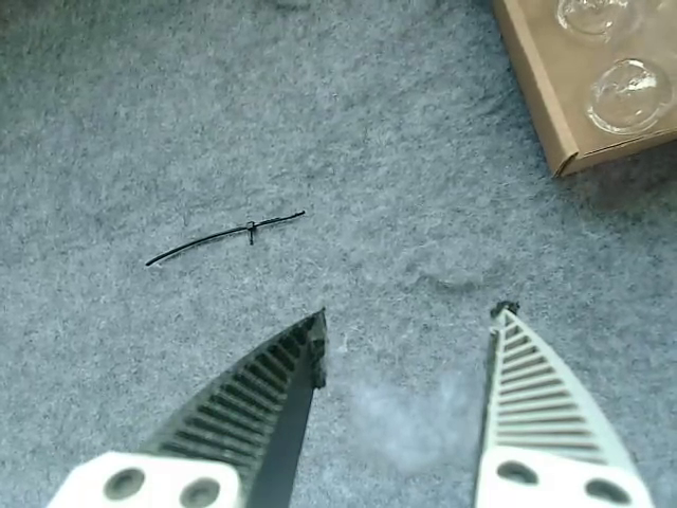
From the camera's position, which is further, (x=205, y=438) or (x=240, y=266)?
(x=240, y=266)

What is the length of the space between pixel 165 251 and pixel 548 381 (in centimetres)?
25.8

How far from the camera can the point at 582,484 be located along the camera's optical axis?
0.07m

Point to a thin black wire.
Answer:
(226, 233)

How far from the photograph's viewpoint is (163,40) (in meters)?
0.31

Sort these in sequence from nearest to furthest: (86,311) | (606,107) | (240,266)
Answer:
(606,107) < (240,266) < (86,311)

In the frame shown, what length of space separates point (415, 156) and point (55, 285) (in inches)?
10.06

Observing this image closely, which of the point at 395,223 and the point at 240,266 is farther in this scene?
the point at 240,266

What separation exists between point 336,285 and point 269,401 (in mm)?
170

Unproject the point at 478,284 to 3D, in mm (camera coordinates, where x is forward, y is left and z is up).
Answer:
(248, -73, -16)

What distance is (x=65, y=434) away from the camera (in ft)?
1.05

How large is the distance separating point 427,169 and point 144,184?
0.595 feet

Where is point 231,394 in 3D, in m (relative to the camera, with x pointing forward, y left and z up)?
(0.100, 0.022, -0.029)

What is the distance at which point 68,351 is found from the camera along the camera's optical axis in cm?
32.2

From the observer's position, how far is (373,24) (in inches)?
10.62

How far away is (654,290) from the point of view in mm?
226

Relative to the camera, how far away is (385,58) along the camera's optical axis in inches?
10.51

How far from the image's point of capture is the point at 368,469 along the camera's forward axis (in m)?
0.26
